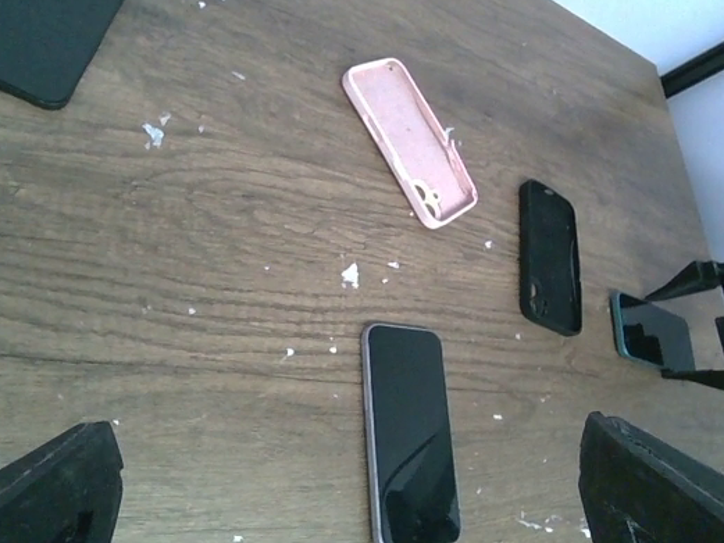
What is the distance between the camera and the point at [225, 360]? I'd say 32.5 centimetres.
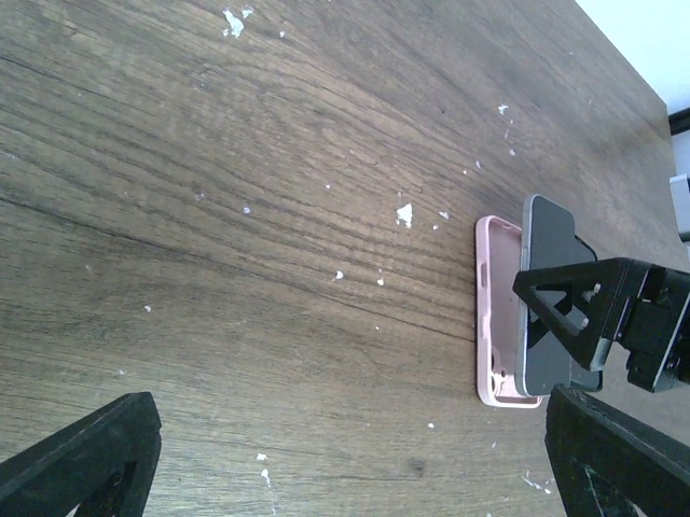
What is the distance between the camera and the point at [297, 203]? I'd say 25.3 centimetres.
